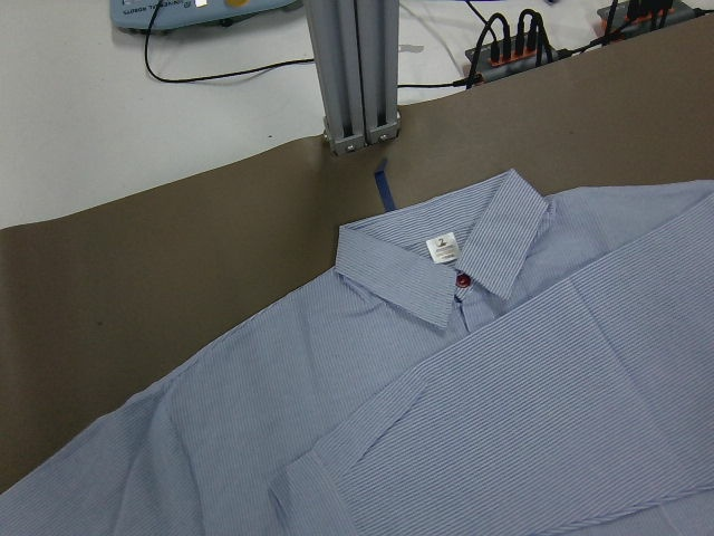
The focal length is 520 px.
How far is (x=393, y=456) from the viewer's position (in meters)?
0.40

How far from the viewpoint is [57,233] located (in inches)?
19.08

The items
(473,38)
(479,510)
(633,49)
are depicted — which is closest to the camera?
(479,510)

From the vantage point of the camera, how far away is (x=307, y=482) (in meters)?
0.40

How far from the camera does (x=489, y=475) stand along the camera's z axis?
15.32 inches

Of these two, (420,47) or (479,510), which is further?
(420,47)

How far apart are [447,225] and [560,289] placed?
0.11m

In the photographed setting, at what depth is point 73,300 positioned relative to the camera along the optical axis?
463 mm

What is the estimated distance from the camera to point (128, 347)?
445 millimetres

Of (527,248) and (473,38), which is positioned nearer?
(527,248)

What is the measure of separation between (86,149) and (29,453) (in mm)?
378

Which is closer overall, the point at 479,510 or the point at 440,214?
the point at 479,510

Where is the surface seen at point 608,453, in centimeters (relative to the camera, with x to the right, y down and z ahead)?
(18.9, 14.1, 38.8)

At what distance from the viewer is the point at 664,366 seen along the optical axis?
16.04 inches

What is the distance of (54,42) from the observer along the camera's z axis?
703mm

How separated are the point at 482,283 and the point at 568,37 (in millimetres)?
403

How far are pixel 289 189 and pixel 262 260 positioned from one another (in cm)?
7.3

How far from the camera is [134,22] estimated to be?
0.67m

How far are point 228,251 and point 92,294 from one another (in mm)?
127

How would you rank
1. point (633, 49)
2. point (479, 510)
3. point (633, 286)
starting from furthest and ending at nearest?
point (633, 49) > point (633, 286) > point (479, 510)

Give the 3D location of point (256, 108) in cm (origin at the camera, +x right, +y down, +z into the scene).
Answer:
(-12.8, -19.6, 64.3)

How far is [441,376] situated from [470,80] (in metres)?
0.36

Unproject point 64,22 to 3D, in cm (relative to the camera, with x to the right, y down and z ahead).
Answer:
(-40.9, -33.8, 71.4)
